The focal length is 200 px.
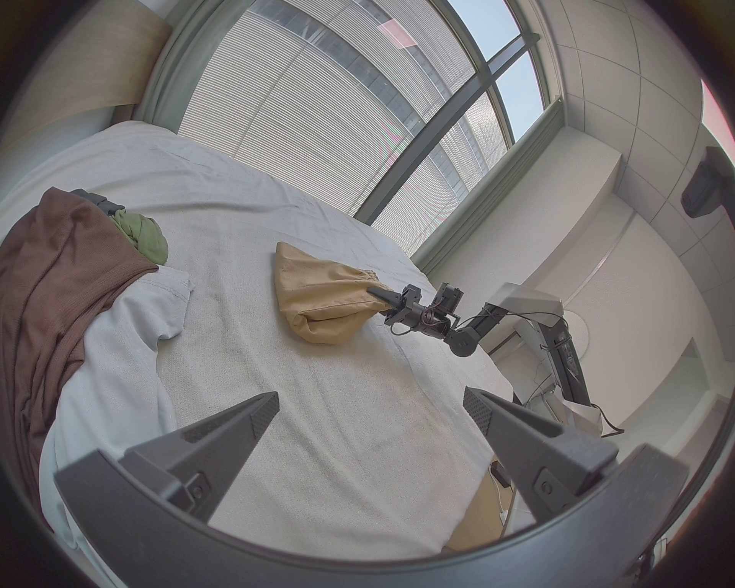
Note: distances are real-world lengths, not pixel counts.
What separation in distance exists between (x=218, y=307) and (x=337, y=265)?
0.926ft

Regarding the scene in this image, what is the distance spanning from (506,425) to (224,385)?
0.878 ft

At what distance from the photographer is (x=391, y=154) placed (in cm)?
124.0

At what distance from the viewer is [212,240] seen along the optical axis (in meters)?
0.330

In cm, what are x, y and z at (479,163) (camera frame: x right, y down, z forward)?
(104.9, -123.0, 149.6)

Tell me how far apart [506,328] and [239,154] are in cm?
297.1

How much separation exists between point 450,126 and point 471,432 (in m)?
1.766

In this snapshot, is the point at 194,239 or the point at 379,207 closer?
the point at 194,239

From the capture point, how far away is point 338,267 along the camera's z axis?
0.475 metres

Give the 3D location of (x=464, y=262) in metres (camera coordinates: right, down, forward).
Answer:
(1.030, -0.341, 1.966)

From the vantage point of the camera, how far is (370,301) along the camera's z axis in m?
0.400

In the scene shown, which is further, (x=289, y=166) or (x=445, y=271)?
(x=445, y=271)

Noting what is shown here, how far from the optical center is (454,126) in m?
1.173

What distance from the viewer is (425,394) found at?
1.398ft

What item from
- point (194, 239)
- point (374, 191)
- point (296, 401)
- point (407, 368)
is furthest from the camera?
point (374, 191)

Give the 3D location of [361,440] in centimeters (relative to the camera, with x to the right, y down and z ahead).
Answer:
(-0.8, 21.7, 25.3)

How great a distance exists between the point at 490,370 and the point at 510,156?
1.920 m

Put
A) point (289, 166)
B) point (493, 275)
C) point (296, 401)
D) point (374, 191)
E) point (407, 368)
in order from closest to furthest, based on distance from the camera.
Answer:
point (296, 401) → point (407, 368) → point (289, 166) → point (374, 191) → point (493, 275)

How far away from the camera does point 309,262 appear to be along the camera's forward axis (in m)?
0.442

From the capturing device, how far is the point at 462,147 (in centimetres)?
132.6

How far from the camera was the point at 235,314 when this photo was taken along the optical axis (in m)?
0.269

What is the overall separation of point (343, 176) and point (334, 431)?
1387mm
